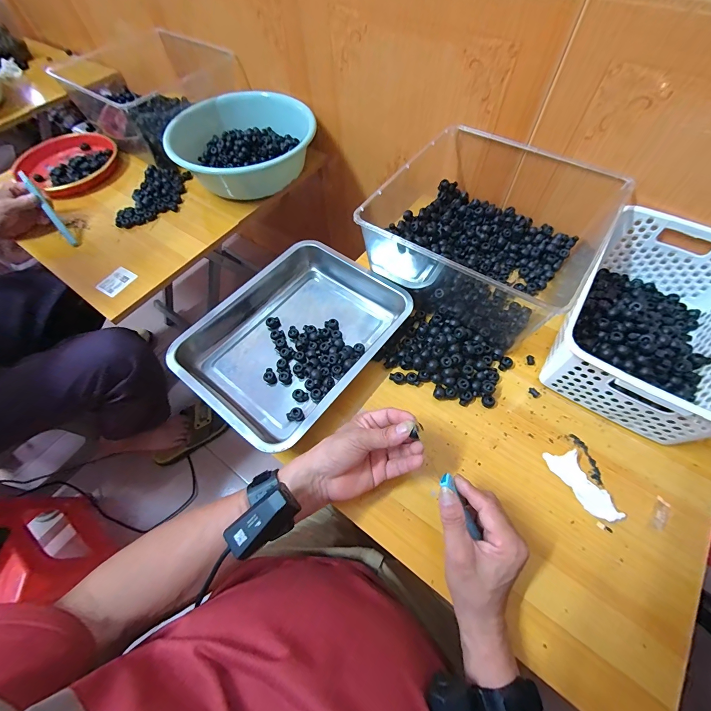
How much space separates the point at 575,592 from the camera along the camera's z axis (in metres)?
0.358

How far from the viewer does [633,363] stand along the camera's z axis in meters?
0.433

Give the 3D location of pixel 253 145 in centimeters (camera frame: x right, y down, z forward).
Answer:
(-22.4, -46.1, 71.8)

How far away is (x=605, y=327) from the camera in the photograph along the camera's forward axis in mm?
463

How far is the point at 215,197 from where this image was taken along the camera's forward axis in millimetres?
776

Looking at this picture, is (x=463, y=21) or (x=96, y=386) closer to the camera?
(x=463, y=21)

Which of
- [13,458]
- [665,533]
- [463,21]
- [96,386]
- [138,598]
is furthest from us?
[13,458]

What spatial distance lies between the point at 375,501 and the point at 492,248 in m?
0.471

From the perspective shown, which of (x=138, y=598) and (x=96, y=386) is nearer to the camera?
(x=138, y=598)

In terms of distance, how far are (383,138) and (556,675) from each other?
2.860 ft

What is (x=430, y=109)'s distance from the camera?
0.583 m

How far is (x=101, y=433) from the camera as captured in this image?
0.860m

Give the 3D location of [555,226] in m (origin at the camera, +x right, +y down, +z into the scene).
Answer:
(0.358, -0.232, 0.587)

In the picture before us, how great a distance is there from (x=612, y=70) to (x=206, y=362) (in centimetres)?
67.5

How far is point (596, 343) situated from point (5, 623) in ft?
2.253

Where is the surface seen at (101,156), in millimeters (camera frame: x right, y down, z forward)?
(-620, -486, 800)

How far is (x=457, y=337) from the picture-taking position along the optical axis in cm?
48.7

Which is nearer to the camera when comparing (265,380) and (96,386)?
(265,380)

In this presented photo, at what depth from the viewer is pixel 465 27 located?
0.469 metres

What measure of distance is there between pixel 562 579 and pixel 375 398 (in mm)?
296

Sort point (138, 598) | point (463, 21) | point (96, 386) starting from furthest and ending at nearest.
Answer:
point (96, 386)
point (463, 21)
point (138, 598)

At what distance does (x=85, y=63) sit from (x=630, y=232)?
1.490 metres

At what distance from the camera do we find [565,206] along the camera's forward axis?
558 mm
